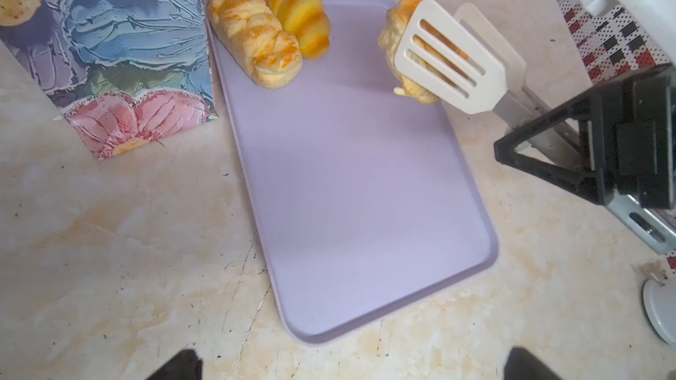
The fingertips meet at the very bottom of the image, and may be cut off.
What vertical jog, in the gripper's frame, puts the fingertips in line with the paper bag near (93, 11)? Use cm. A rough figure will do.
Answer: Up by 9 cm.
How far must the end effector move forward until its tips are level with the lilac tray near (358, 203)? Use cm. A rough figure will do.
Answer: 24 cm.
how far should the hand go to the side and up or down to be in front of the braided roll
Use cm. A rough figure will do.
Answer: Left by 9 cm; up by 7 cm.
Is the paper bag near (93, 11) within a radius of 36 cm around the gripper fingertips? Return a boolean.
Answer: True
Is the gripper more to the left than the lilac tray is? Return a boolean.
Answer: True
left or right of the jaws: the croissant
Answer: Left.
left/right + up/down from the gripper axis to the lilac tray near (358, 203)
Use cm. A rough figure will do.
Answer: Right by 1 cm; down by 8 cm.
